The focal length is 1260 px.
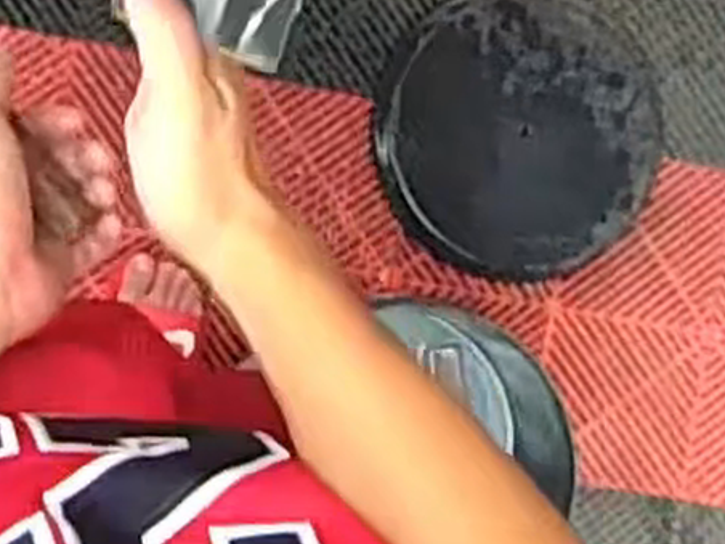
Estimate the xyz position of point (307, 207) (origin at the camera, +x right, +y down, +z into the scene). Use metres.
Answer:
(-0.063, -0.073, 1.429)

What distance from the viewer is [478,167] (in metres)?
1.432

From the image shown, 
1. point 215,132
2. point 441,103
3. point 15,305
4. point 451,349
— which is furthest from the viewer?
point 441,103

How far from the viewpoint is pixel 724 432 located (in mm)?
1509

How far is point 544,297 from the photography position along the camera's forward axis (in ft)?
4.812

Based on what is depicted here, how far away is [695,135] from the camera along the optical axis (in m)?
1.482

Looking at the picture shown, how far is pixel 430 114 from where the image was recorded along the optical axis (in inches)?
56.21

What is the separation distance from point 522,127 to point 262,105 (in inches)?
11.72

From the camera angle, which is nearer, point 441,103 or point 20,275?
point 20,275

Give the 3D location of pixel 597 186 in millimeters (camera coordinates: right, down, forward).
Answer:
(272, -99, 1459)

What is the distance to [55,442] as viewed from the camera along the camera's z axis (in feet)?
1.544

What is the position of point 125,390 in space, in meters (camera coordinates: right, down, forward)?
(-0.102, 0.051, 0.548)

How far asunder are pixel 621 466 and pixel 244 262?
1.109 meters

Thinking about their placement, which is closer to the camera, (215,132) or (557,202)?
(215,132)

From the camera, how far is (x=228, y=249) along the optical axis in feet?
1.553

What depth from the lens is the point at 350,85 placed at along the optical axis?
142.4 centimetres

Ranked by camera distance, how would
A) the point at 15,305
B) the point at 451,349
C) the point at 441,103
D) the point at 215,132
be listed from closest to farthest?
the point at 215,132 → the point at 15,305 → the point at 451,349 → the point at 441,103

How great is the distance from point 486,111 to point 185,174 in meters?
0.995

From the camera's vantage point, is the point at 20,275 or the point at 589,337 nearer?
the point at 20,275

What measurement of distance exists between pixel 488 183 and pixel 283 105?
25.0cm

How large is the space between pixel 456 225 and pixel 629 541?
1.411ft

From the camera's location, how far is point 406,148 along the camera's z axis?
1432mm

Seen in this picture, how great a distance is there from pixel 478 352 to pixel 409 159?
1.047ft
